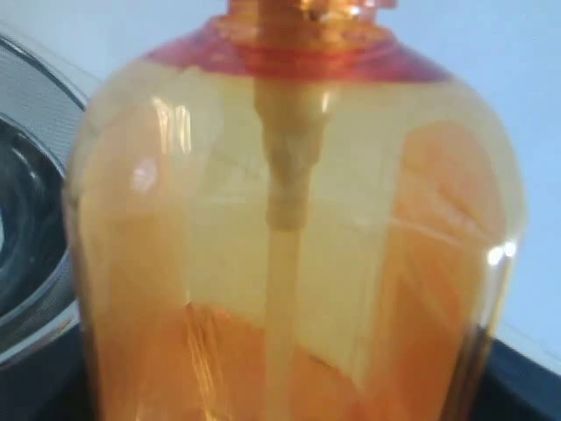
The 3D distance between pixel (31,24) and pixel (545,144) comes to 50.5 centimetres.
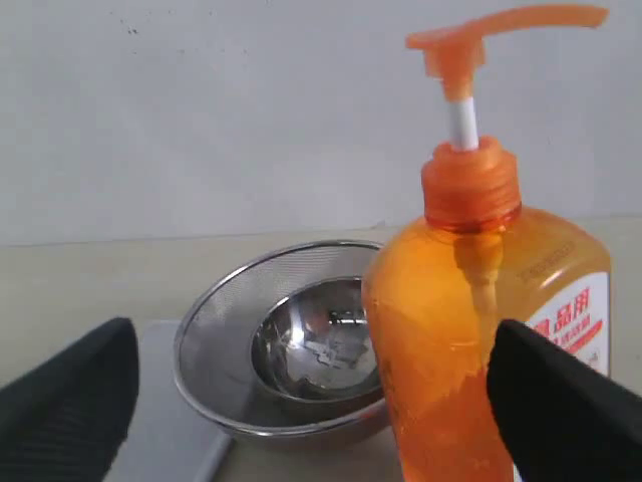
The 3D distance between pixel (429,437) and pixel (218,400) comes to 23.3 centimetres.
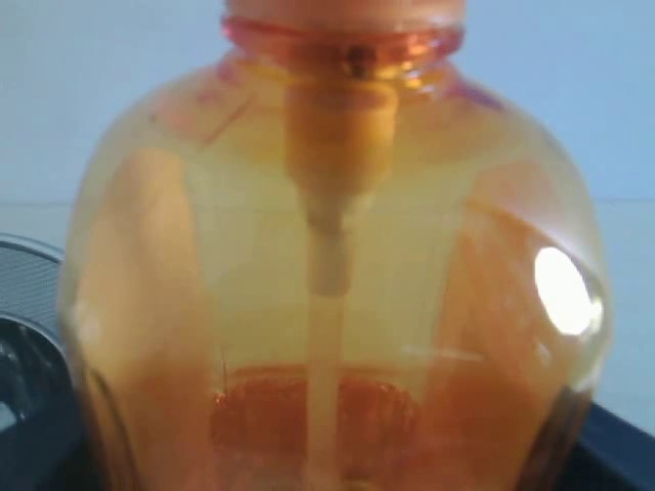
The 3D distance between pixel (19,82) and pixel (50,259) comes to 21.5 centimetres.
